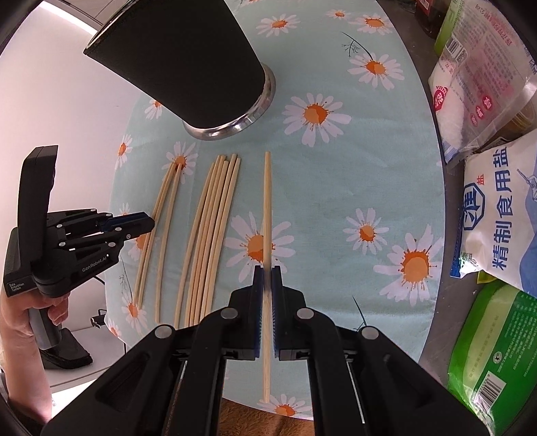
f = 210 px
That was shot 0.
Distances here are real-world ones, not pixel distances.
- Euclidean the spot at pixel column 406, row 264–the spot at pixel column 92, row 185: 152.8 centimetres
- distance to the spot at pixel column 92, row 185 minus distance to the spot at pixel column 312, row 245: 82.4 centimetres
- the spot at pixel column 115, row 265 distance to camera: 24.2 centimetres
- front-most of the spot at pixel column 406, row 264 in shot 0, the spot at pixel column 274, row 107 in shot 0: The spot at pixel column 406, row 264 in shot 0
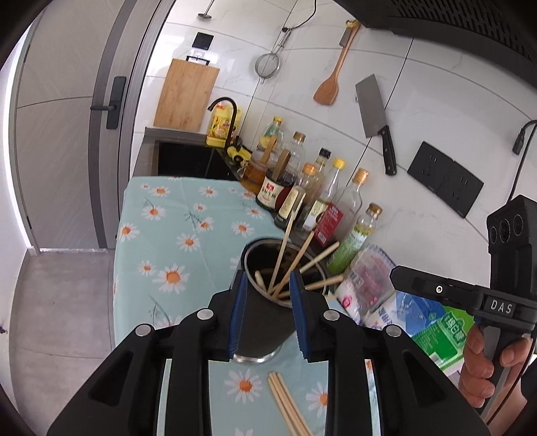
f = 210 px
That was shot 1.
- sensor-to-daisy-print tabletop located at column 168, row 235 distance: 41.1 centimetres
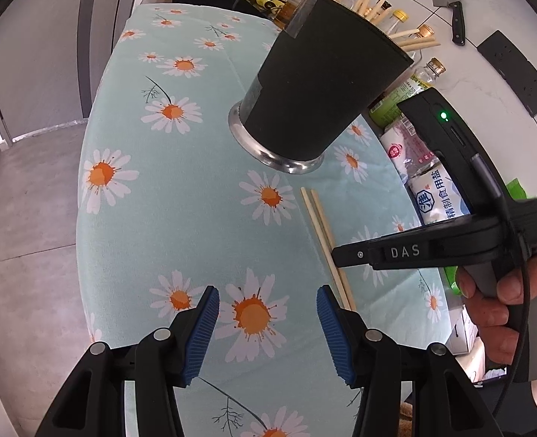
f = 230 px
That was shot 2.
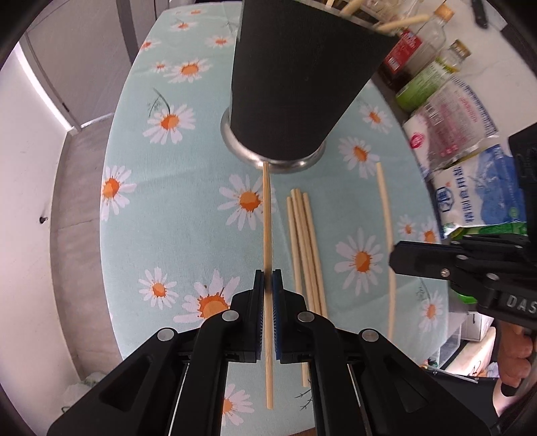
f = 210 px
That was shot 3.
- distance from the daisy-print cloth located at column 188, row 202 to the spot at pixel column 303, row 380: 20.8 centimetres
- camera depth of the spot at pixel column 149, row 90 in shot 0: 12.6 centimetres
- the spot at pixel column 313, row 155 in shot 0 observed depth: 17.3 centimetres
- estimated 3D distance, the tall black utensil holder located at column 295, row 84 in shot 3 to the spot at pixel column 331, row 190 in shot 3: 12.9 centimetres
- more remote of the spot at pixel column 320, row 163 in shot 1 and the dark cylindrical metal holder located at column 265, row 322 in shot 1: The spot at pixel column 320, row 163 in shot 1
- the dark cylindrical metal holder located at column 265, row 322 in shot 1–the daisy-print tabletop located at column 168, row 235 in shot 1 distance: 31.2 centimetres
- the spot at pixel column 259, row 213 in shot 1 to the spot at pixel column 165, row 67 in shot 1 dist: 85.1 centimetres
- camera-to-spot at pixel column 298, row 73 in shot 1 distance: 67.3 centimetres
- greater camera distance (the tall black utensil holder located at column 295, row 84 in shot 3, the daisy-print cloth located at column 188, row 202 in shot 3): The daisy-print cloth
